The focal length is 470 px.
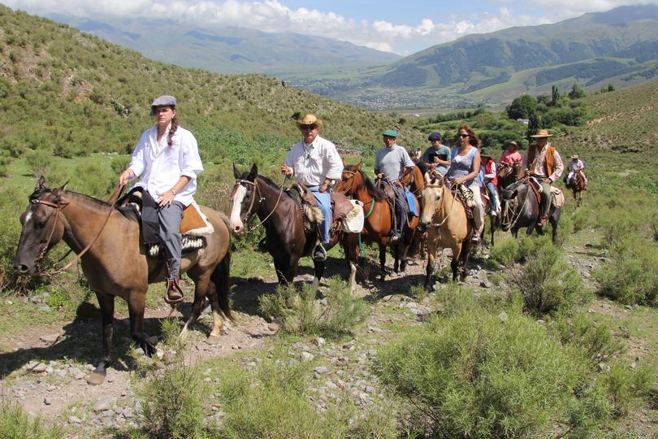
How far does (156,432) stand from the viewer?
4.39 meters

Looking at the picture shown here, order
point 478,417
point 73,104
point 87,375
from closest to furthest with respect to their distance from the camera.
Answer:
1. point 478,417
2. point 87,375
3. point 73,104

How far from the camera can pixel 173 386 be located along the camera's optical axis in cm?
434

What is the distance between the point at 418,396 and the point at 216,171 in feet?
38.8

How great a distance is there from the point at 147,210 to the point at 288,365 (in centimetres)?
240

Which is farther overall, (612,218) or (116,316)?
(612,218)

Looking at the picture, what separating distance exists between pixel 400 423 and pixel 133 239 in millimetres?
3454

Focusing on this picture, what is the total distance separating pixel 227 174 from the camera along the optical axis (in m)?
13.8

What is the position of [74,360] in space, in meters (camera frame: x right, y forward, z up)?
(-3.05, 5.54, -1.68)

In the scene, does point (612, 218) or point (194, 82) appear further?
point (194, 82)

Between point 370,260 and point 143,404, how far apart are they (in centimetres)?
707

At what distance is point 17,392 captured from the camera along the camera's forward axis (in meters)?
4.85

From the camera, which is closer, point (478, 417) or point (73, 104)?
point (478, 417)

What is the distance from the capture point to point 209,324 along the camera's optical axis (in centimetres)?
704

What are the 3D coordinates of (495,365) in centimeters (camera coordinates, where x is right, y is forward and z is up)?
(134, 387, -117)

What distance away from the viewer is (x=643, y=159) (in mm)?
40069

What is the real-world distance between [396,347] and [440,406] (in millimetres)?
721

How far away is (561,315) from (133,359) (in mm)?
6442

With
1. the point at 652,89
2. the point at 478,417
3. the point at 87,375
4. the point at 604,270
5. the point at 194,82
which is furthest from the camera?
the point at 652,89

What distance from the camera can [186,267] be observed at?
5929mm

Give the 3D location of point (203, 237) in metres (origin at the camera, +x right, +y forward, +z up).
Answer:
(-1.63, 5.99, -0.23)

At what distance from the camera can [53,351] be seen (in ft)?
18.7

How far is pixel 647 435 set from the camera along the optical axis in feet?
16.4
